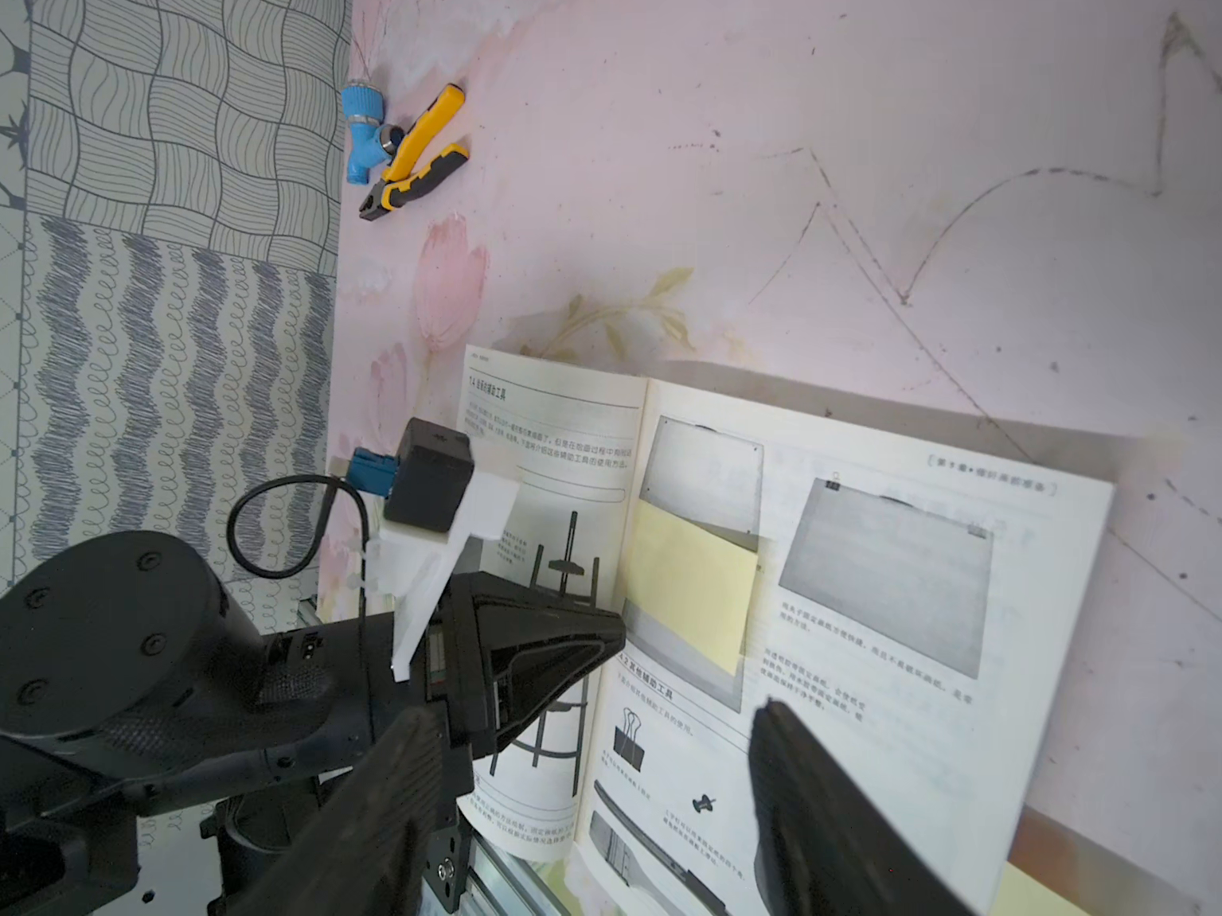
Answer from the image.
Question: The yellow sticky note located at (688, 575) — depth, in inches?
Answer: Roughly 10.2 in from the viewpoint.

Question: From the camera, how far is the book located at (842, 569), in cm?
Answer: It's about 21.4 cm away.

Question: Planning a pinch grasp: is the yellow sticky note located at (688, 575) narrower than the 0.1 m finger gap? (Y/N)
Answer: Y

